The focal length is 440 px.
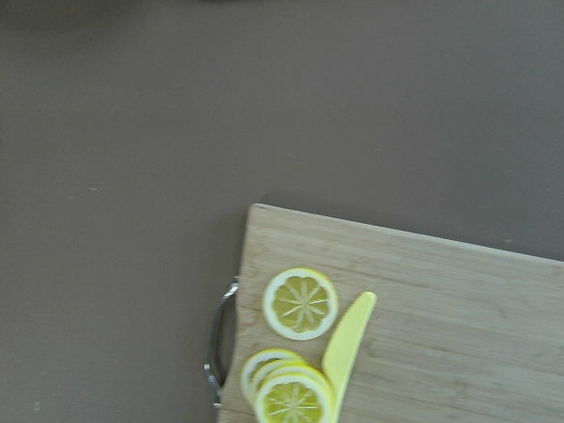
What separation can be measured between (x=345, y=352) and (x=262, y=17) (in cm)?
28.0

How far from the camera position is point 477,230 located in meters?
0.36

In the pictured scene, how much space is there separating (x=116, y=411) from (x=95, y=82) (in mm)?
286

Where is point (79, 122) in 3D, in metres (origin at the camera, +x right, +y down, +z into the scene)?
(-0.172, -0.076, 0.380)

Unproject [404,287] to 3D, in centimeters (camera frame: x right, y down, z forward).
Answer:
(9.9, 6.1, 35.7)

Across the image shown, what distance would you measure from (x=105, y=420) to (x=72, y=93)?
0.29 m

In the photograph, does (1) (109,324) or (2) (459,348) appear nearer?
(2) (459,348)

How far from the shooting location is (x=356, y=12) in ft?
1.17

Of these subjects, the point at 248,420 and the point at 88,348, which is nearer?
the point at 248,420

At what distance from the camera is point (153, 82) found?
1.222 ft

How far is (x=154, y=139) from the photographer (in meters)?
0.38

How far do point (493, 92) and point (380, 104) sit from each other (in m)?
0.09

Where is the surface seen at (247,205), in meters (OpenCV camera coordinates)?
(-0.029, -0.005, 0.370)

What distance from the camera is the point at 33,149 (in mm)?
385

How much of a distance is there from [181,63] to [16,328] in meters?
0.28

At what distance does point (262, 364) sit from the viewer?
35.6 cm

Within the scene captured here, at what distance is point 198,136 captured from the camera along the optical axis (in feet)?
1.22

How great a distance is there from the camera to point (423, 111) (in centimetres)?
35.7

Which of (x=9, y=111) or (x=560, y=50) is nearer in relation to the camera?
(x=560, y=50)

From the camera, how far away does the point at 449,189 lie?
1.199 feet

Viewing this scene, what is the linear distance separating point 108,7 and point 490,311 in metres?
0.40
